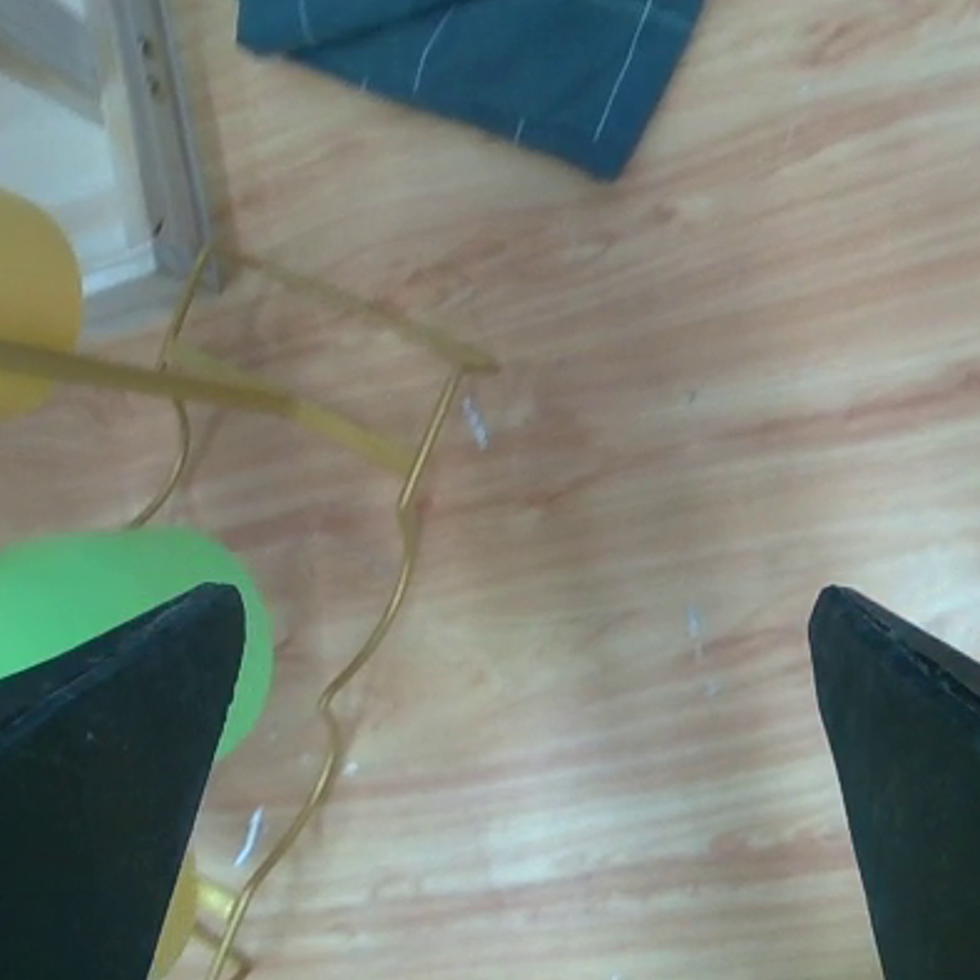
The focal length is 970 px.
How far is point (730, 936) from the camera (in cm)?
44.1
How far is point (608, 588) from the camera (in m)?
0.461
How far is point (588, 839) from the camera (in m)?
0.459
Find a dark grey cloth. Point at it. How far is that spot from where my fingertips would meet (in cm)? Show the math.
Where the fingertips would meet: pixel (522, 613), depth ≈ 14.9 cm
Dark grey cloth: pixel (531, 18), depth ≈ 45.2 cm
Forward = object depth - fingertip depth = 45.2 - 14.9 = 30.3 cm
Right of the fingertips ≈ -0.9 cm
Down from the fingertips ≈ -23.9 cm
Distance = sqrt(forward^2 + right^2 + down^2) = sqrt(30.3^2 + (-0.9)^2 + (-23.9)^2) = 38.6 cm
